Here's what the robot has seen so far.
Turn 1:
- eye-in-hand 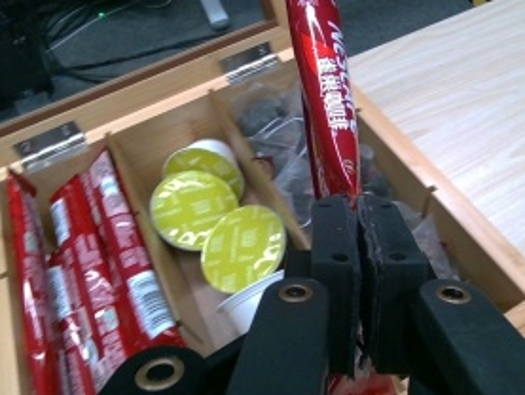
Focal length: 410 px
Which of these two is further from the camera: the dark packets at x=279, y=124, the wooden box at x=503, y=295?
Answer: the dark packets
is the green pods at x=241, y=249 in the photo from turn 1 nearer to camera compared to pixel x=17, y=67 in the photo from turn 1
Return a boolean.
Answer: true
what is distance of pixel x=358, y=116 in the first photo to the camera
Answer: Approximately 0.241 m.
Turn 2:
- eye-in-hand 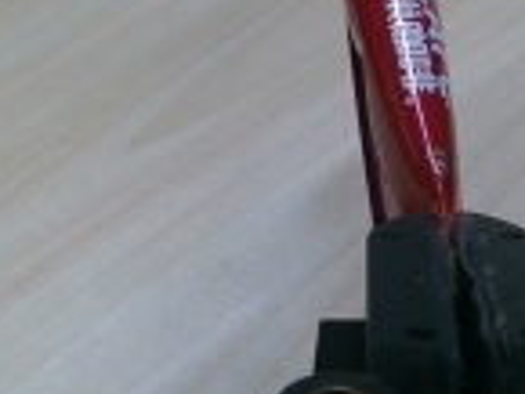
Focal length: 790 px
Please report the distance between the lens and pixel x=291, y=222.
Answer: 0.184 m, roughly.
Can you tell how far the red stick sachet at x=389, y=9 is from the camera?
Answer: About 0.122 m from the camera.
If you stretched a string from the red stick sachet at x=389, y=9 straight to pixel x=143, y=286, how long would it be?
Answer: Just about 0.089 m.
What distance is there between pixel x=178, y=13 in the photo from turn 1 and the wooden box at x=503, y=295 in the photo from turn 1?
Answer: About 1.788 m apart.
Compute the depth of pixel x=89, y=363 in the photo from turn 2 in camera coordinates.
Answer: About 0.172 m from the camera.
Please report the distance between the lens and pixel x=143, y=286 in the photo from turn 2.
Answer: That's 0.180 m.
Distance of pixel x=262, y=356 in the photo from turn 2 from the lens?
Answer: That's 0.168 m.
